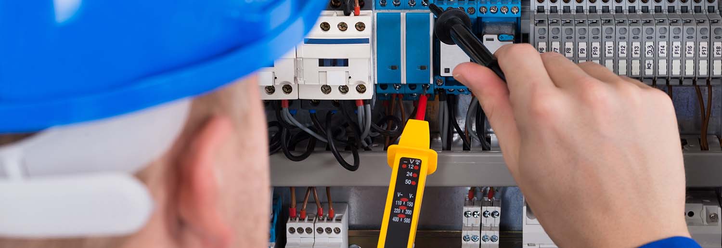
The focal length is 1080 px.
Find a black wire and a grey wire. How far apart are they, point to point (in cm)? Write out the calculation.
Black wire: at (336, 151), depth ≈ 64.3 cm
Grey wire: at (302, 126), depth ≈ 65.2 cm
Offset across the image ≈ 2.6 cm
Depth offset = 65.2 - 64.3 = 0.9 cm
Distance = √(offset across the image² + depth offset²) = √(2.6² + 0.9²) = 2.8 cm
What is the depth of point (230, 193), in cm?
29.1
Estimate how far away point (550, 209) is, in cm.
35.5
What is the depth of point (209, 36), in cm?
28.7
